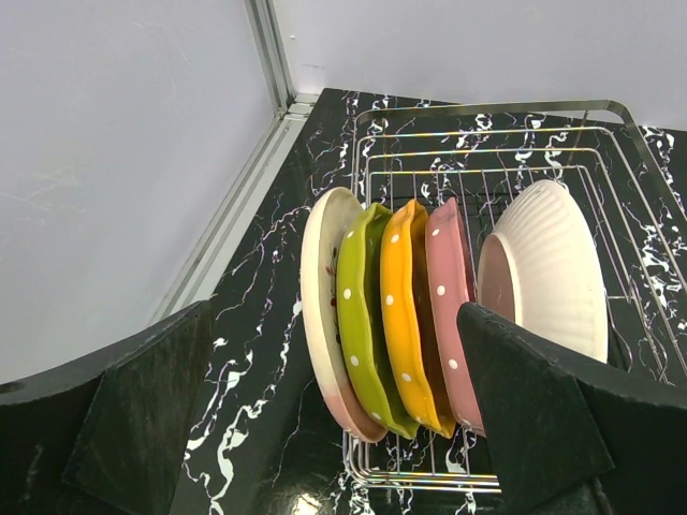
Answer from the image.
So how far away from us is the surface at [403, 415] in this picture, in centimeters?
It's 29.9 centimeters away.
What's the range from the camera to the surface at [183, 421], in centimeters?
Around 11.9 centimeters.
What's the depth to the surface at [110, 445], in centimeters?
8.2 centimeters or so.
